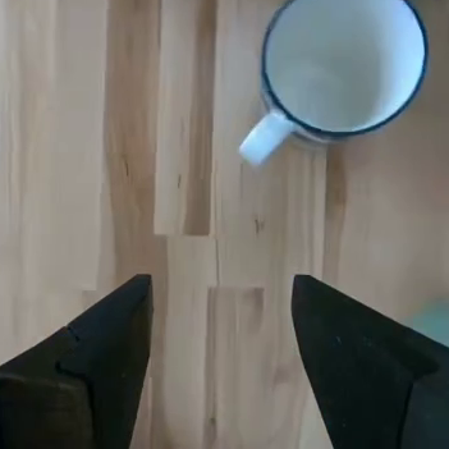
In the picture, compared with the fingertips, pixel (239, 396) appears lower.
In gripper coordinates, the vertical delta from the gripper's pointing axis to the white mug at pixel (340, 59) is 6.2 cm up.
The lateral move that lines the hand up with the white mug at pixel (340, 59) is 7.1 cm right.
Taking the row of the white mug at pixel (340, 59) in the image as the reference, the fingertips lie below it.
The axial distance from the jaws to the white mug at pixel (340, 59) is 14.3 cm.
